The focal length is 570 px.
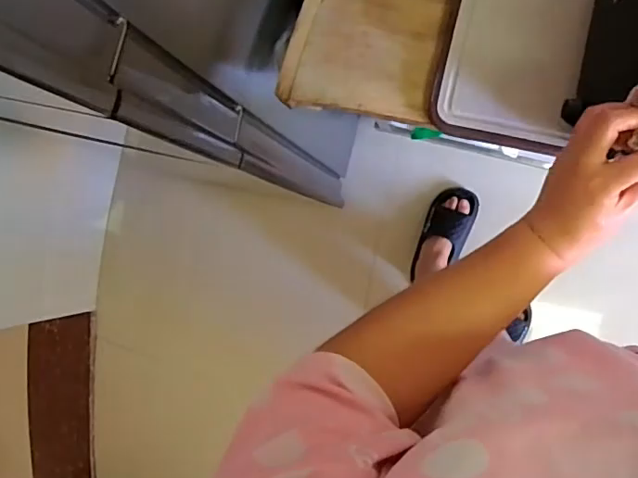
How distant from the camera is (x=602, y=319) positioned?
4.727 feet

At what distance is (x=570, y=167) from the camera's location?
402 mm

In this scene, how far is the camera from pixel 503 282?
42.3 centimetres

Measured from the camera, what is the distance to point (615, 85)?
1.432 ft

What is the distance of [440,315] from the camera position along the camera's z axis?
420 millimetres

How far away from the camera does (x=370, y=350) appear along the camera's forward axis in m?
0.419

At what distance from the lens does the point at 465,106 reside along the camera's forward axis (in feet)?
1.890

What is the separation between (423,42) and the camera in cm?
61.2

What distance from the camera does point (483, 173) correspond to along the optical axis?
1309 millimetres
